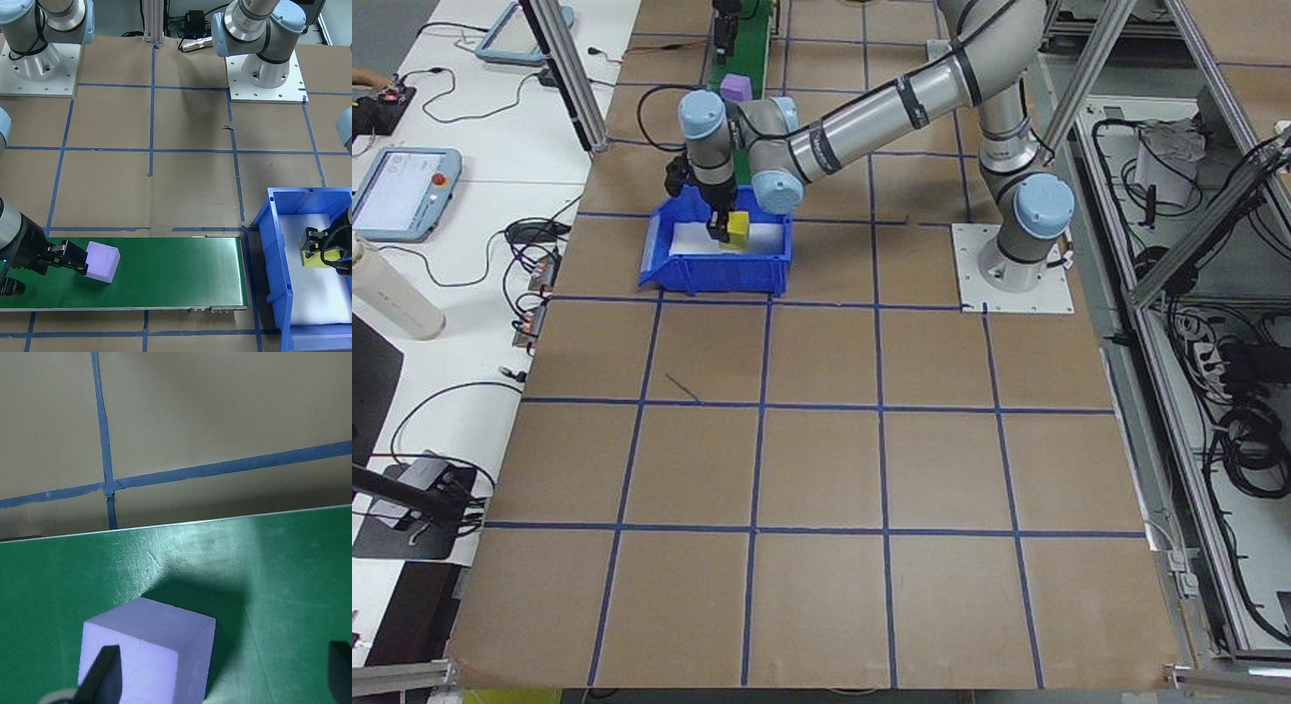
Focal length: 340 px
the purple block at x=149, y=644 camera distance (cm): 18
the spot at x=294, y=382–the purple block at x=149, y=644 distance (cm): 21
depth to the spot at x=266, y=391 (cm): 26
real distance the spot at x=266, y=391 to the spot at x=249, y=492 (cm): 8
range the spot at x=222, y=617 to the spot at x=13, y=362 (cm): 34
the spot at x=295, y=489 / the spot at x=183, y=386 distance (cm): 13
